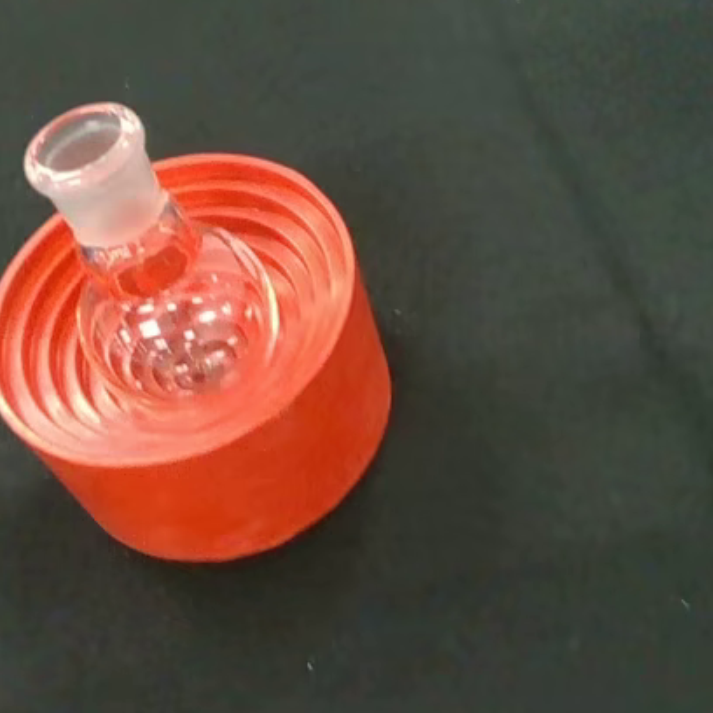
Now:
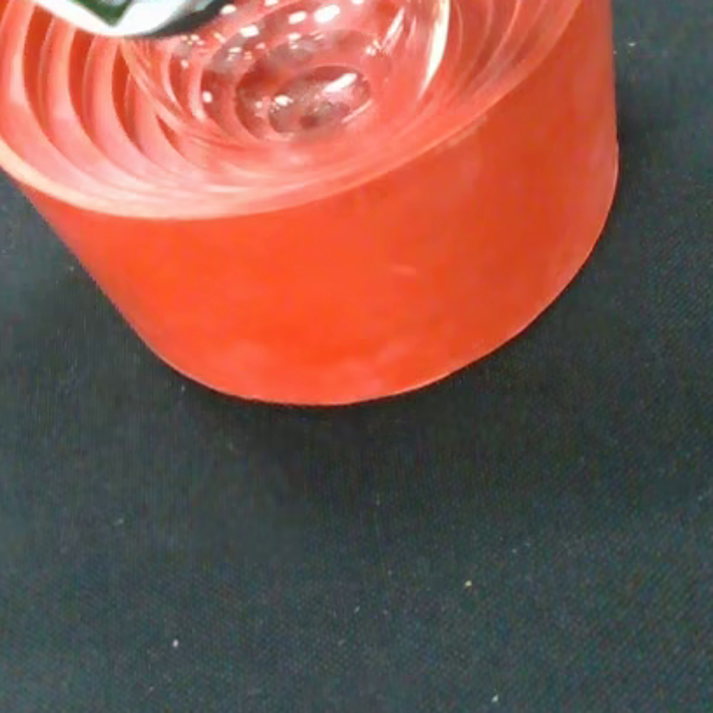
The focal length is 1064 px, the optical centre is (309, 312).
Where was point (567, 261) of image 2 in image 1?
[359, 460]
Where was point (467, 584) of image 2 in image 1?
[309, 667]
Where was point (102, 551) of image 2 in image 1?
[81, 668]
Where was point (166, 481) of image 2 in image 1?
[120, 618]
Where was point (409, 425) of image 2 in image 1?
[272, 569]
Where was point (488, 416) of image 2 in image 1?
[318, 560]
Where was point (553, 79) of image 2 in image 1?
[330, 375]
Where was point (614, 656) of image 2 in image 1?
[392, 700]
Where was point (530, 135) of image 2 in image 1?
[321, 404]
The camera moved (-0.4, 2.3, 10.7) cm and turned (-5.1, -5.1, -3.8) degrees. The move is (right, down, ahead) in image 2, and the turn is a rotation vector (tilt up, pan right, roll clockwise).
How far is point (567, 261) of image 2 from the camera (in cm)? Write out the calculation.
Same point in image 1: (359, 460)
Lens distortion: small
Without the rotation = (359, 460) rotated by (5.1, 5.1, 3.8) degrees = (447, 371)
Shift in x = 447 − 567 = -120 px
Pixels from centre = 447 − 309 = 138 px
Depth = (focal length × move right − pixels from centre × move ahead) / shift = (1064 × (-0.4) − 138 × 10.7) / (-120) = (-425.6 − 1476.6) / (-120) = -1902.2 / (-120) = 15.9 cm
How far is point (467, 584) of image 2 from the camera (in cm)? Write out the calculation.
Same point in image 1: (309, 667)
Lens distortion: small
Without the rotation = (309, 667) rotated by (5.1, 5.1, 3.8) degrees = (383, 568)
Shift in x = 383 − 467 = -84 px
Pixels from centre = 383 − 309 = 74 px
Depth = (focal length × move right − pixels from centre × move ahead) / shift = (1064 × (-0.4) − 74 × 10.7) / (-84) = (-425.6 − 791.8) / (-84) = -1217.4 / (-84) = 14.5 cm
